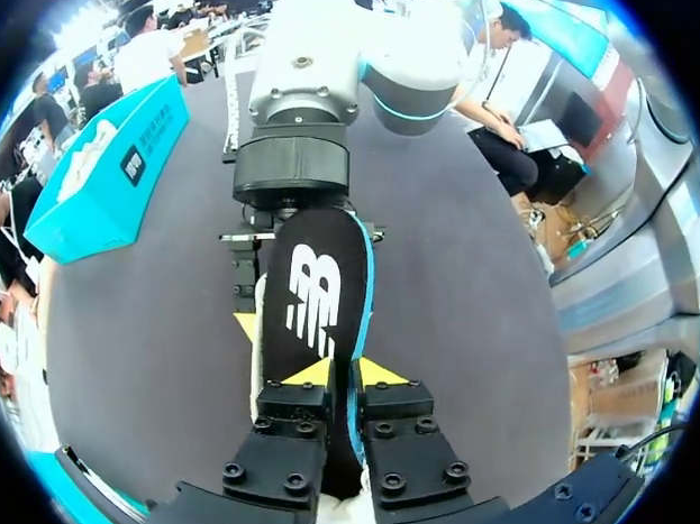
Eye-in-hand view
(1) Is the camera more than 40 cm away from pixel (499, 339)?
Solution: No.
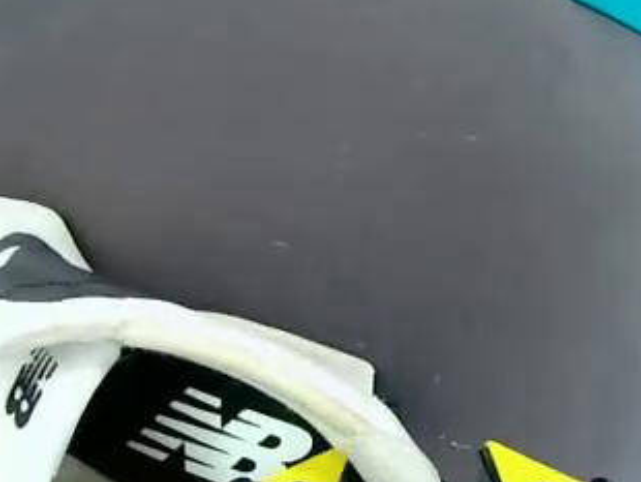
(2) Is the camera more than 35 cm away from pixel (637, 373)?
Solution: No.
